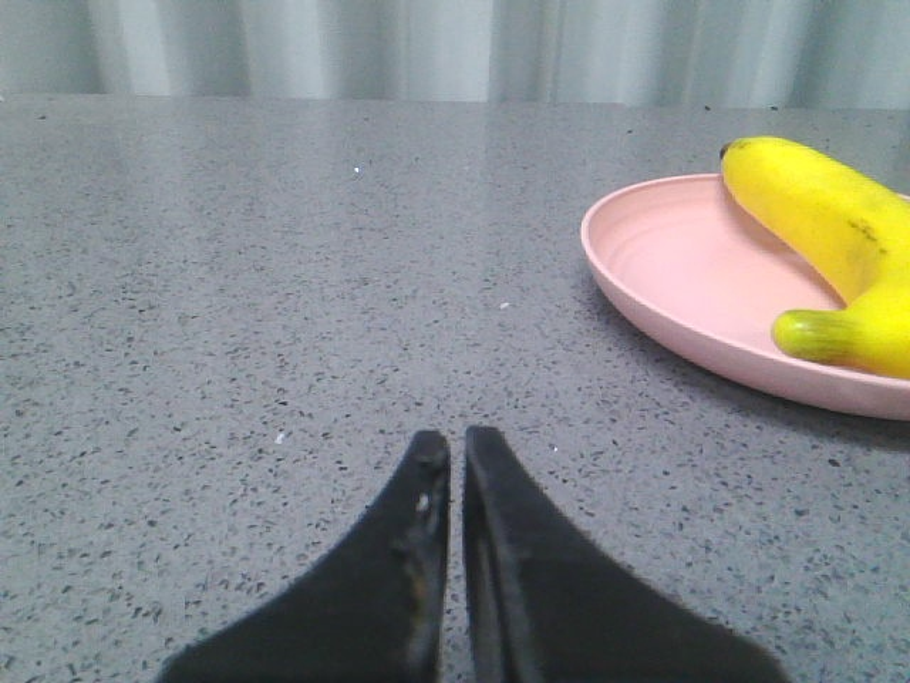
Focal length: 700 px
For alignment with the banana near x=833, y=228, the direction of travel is right.
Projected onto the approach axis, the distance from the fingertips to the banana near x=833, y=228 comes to 19 cm.
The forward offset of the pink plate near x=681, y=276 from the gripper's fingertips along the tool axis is 21 cm.
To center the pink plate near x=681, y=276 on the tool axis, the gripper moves 11 cm to the right and 3 cm down.
